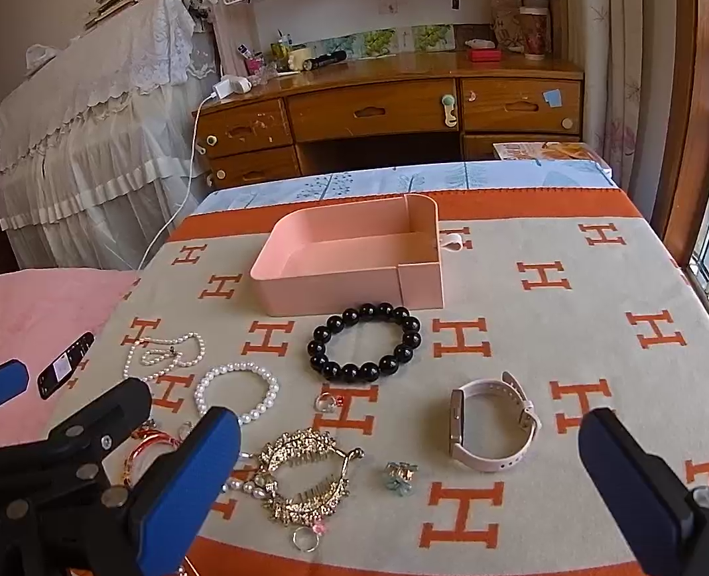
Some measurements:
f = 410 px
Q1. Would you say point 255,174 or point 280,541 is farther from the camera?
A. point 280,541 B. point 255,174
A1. B

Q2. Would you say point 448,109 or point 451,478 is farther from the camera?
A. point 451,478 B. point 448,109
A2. B

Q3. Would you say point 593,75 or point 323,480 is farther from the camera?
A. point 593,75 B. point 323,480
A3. A

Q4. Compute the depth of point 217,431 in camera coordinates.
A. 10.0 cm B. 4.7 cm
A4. A

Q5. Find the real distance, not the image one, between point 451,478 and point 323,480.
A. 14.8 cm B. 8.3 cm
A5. B

